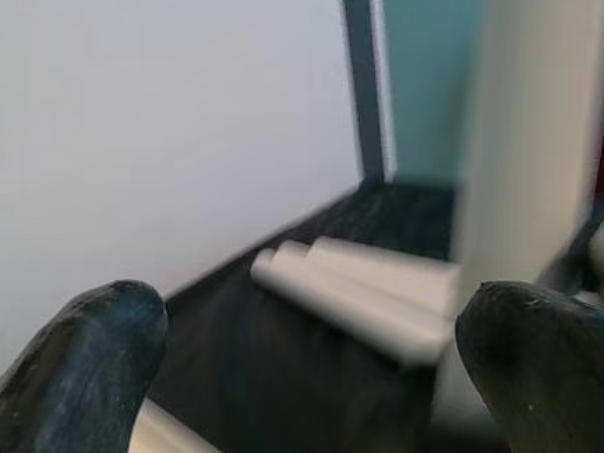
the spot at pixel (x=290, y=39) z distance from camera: 80.7 centimeters.
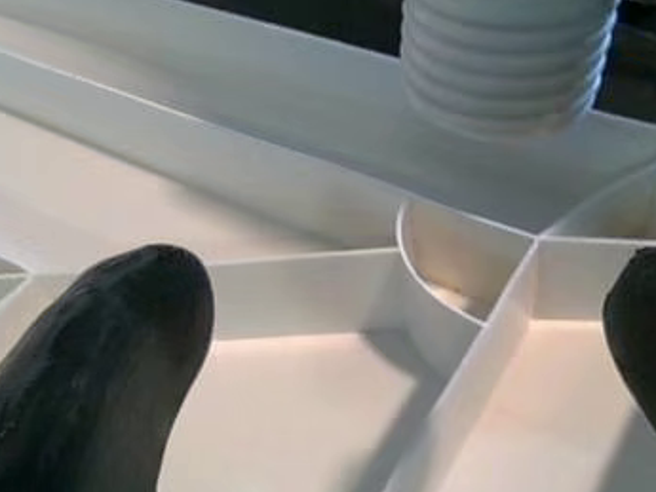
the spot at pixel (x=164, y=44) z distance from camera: 29.8 centimeters.
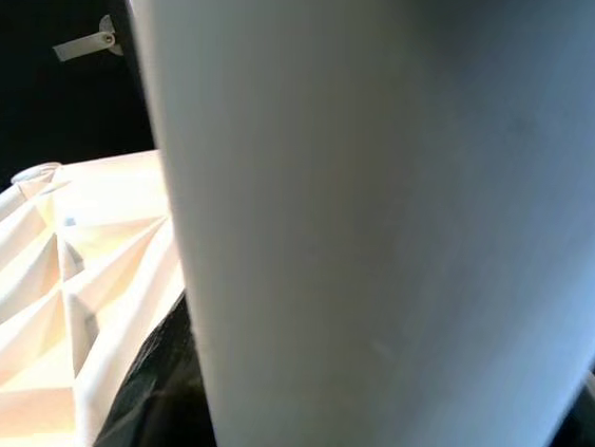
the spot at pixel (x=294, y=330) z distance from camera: 5.9 centimeters.
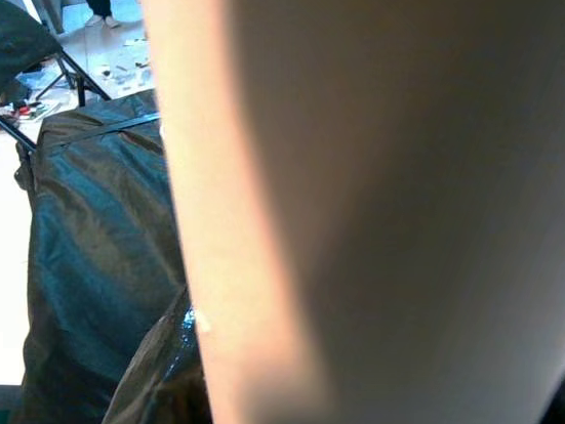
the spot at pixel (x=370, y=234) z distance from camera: 4.8 centimeters.
